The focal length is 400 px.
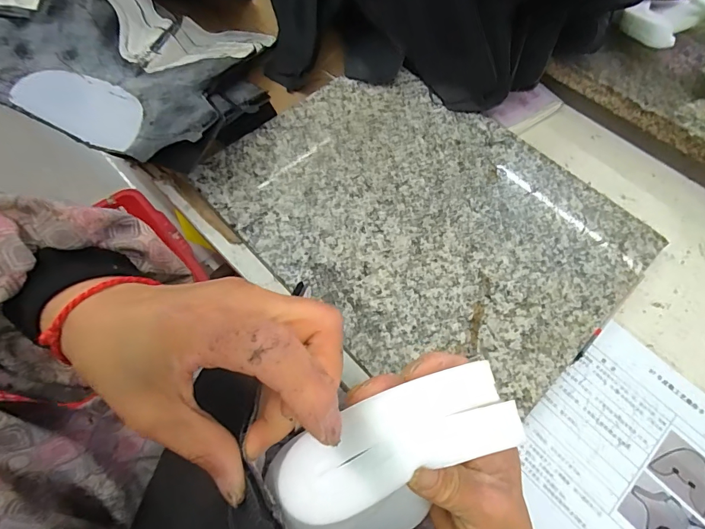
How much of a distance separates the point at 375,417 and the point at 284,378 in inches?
2.79

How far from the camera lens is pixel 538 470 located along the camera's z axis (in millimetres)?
311

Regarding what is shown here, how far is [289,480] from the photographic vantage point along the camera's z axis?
0.17 m

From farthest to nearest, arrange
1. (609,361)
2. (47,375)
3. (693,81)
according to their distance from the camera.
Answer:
(693,81), (609,361), (47,375)

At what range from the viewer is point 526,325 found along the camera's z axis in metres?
0.34

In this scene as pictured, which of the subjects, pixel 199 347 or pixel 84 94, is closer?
pixel 199 347

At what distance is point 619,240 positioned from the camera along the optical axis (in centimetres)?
36.8

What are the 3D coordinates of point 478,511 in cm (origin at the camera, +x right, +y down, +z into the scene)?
(6.2, 12.0, 19.0)

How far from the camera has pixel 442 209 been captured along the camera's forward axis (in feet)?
1.31

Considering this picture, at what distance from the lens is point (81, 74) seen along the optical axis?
48.6 cm

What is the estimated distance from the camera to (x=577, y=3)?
38.7cm

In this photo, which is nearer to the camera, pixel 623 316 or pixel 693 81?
pixel 623 316

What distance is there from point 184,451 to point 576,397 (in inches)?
12.19

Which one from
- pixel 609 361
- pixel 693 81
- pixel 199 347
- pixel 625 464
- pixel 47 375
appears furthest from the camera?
pixel 693 81

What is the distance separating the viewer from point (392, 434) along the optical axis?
18.5 cm

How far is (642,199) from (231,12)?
611 mm

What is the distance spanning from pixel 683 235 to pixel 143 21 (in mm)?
670

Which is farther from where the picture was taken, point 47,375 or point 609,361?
point 609,361

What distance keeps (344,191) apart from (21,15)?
0.43 m

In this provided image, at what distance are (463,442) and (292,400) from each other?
94 mm

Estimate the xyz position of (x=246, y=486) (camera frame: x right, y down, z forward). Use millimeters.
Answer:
(-44, 95, 180)

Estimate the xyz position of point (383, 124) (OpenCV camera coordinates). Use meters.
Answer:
(0.038, -0.158, 0.454)

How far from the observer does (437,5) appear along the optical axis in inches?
16.58
